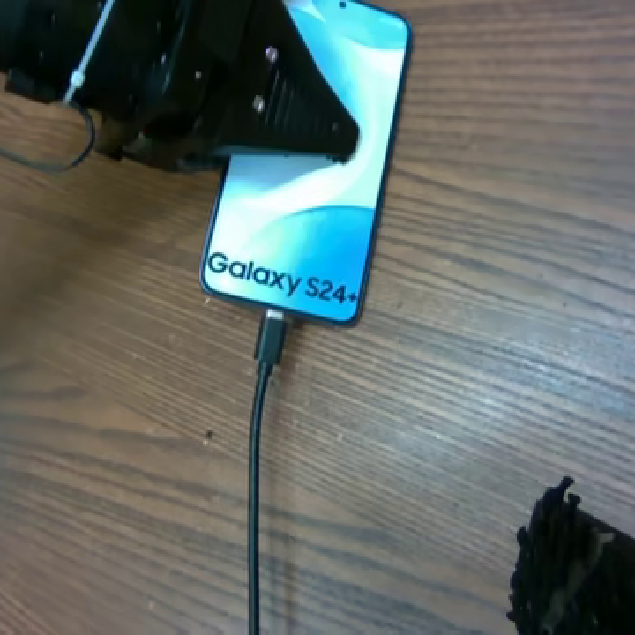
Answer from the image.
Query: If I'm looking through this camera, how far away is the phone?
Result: 0.275 m
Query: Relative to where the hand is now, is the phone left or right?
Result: right
